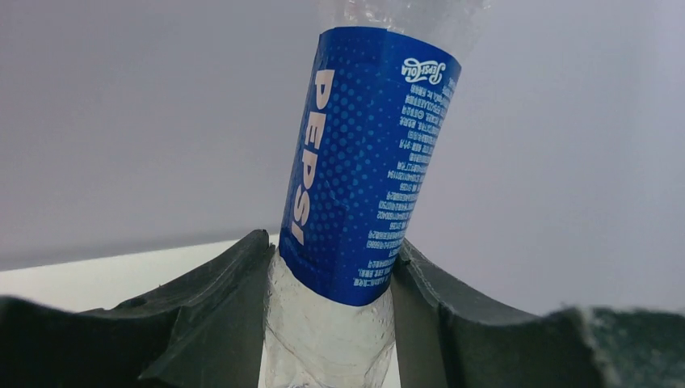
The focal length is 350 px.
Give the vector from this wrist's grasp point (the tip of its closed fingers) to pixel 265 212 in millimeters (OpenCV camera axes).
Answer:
(-166, 16, 646)

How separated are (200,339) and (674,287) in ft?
2.455

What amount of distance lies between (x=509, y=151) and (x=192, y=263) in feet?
2.141

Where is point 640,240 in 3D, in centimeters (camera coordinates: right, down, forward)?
(49.9, 7.0, 57.3)

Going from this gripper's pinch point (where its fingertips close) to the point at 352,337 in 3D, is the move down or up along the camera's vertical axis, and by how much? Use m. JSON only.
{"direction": "down", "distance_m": 0.030}

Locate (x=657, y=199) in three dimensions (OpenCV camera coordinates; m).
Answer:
(0.516, 0.001, 0.561)

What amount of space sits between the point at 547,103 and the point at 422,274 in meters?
0.692

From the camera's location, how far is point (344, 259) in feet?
0.357

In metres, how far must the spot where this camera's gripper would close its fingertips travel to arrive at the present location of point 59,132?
0.439

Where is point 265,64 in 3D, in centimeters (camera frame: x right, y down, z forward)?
(-11.7, -20.8, 54.2)

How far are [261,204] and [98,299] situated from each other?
344 mm

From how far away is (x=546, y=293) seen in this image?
653 mm

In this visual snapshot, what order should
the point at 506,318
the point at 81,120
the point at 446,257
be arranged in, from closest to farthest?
the point at 506,318, the point at 81,120, the point at 446,257

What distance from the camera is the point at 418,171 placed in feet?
0.355

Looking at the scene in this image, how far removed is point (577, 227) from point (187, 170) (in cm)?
69.0

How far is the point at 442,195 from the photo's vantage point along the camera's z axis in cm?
77.3

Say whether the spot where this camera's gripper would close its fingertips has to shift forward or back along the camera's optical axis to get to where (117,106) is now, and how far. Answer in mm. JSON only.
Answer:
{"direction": "forward", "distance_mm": 292}

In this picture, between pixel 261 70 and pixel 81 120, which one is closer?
pixel 81 120

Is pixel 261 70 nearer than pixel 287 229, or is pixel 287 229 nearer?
pixel 287 229

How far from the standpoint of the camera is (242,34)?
1.594 feet

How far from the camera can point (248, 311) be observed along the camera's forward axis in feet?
0.366

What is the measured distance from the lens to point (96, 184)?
1.608 feet

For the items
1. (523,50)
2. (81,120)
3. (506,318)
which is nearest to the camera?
(506,318)

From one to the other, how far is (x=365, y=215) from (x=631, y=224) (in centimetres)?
67.8

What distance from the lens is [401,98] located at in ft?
0.320

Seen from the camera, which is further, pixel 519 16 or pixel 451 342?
pixel 519 16

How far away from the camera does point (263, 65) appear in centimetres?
54.2
